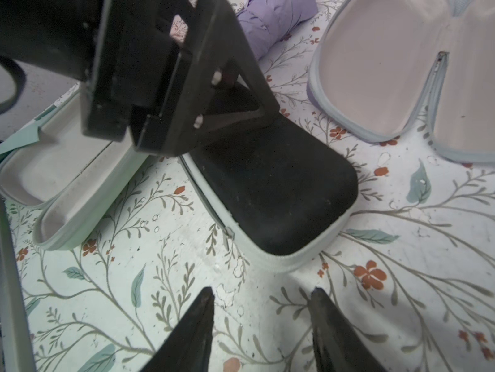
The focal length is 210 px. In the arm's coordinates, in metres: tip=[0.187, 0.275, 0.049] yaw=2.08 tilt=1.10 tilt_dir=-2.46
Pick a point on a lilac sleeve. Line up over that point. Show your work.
Lilac sleeve: at (268, 18)
Going straight down, the gripper lands at: (282, 309)
Error right in the picture ~ 0.008 m (measured in the arm's xy plane; from this camera angle, the point appears left of the landing spot)
Error up in the picture ~ 0.267 m
Picture right, in the arm's axes = (cos(yaw), sin(yaw)) = (cos(2.08), sin(2.08)) = (-0.487, 0.873)
Picture up, in the arm's axes = (-sin(yaw), cos(yaw)) = (-0.873, -0.487)
Move = error right * picture right + error up * picture up = 0.008 * (-0.487, 0.873) + 0.267 * (-0.873, -0.487) = (-0.237, -0.123) m
New position = tip + move = (0.187, 0.275) + (-0.237, -0.123) = (-0.050, 0.152) m
Length of the move = sqrt((-0.237)**2 + (-0.123)**2) = 0.267 m
Lined up before the move (within 0.02 m)? 0.267 >= 0.02, so no
